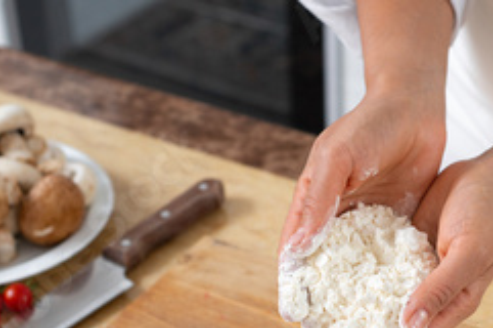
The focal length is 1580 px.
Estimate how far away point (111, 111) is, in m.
1.435
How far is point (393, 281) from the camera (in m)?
1.026
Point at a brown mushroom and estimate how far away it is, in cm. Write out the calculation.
Position in the image: (52, 210)
Edge pixels: (31, 240), (72, 181)
Apparent size = √((72 − 31)² + (240 − 181)²) = 72 px
Physical size ≈ 5.6 cm
Depth = focal length × physical size ÷ apparent size = 1580 × 5.6 ÷ 72 = 122.9 cm
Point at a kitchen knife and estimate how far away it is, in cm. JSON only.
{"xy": [103, 275], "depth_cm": 121.9}
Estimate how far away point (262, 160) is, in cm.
137.8
